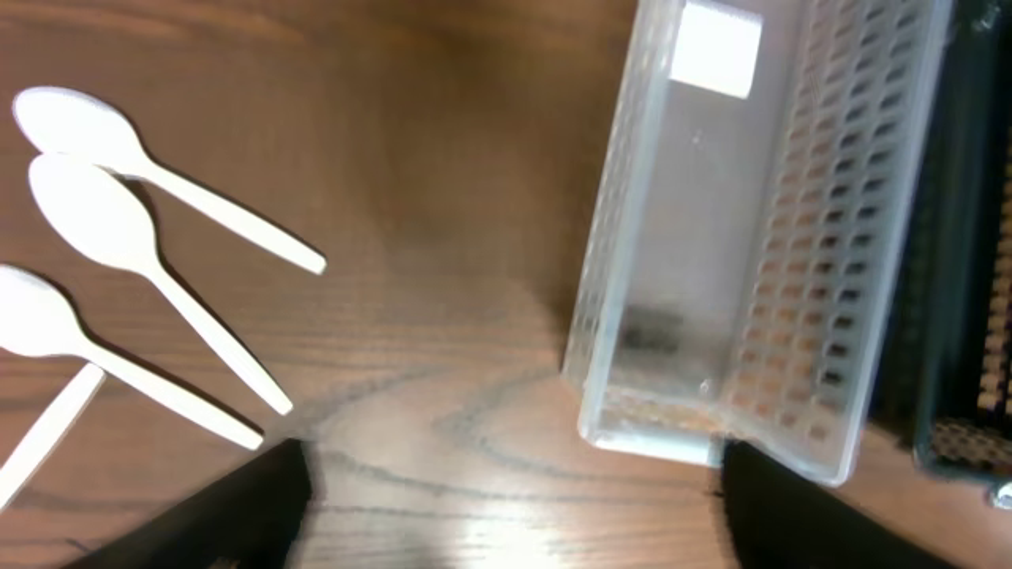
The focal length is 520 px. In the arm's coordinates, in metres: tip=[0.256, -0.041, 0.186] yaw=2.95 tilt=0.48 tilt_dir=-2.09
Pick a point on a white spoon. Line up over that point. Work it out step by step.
White spoon: at (40, 329)
Going straight down, the gripper lands at: (450, 343)
Error right in the picture ≈ -0.205 m
Error up in the picture ≈ 0.009 m
Picture right, in the arm's axes = (cos(yaw), sin(yaw)) = (cos(2.95), sin(2.95)) = (-0.982, 0.190)
Picture up, in the arm's axes = (-sin(yaw), cos(yaw)) = (-0.190, -0.982)
Move = error right × picture right + error up × picture up = -0.205 × (-0.982, 0.190) + 0.009 × (-0.190, -0.982) = (0.200, -0.048) m
New position = tip + move = (0.256, -0.041) + (0.200, -0.048) = (0.456, -0.089) m
Length of the move = √(0.200² + (-0.048)²) = 0.206 m
Lined up before moving (within 0.02 m)? 0.206 ≥ 0.02, so no
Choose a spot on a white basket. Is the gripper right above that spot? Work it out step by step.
White basket: at (761, 179)
Going straight down, the gripper lands at: (450, 343)
Error right in the picture ≈ 0.188 m
Error up in the picture ≈ 0.100 m
Picture right, in the arm's axes = (cos(yaw), sin(yaw)) = (cos(2.95), sin(2.95)) = (-0.982, 0.190)
Picture up, in the arm's axes = (-sin(yaw), cos(yaw)) = (-0.190, -0.982)
Move = error right × picture right + error up × picture up = 0.188 × (-0.982, 0.190) + 0.100 × (-0.190, -0.982) = (-0.204, -0.062) m
New position = tip + move = (0.256, -0.041) + (-0.204, -0.062) = (0.052, -0.103) m
Length of the move = √((-0.204)² + (-0.062)²) = 0.213 m
Lined up (within 0.02 m)? 0.213 ≥ 0.02, so no
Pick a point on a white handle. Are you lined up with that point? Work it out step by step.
White handle: at (223, 342)
Going straight down, the gripper lands at: (450, 343)
Error right in the picture ≈ -0.120 m
Error up in the picture ≈ 0.002 m
Picture right, in the arm's axes = (cos(yaw), sin(yaw)) = (cos(2.95), sin(2.95)) = (-0.982, 0.190)
Picture up, in the arm's axes = (-sin(yaw), cos(yaw)) = (-0.190, -0.982)
Move = error right × picture right + error up × picture up = -0.120 × (-0.982, 0.190) + 0.002 × (-0.190, -0.982) = (0.117, -0.025) m
New position = tip + move = (0.256, -0.041) + (0.117, -0.025) = (0.373, -0.066) m
Length of the move = √(0.117² + (-0.025)²) = 0.120 m
Lined up (within 0.02 m)? 0.120 ≥ 0.02, so no
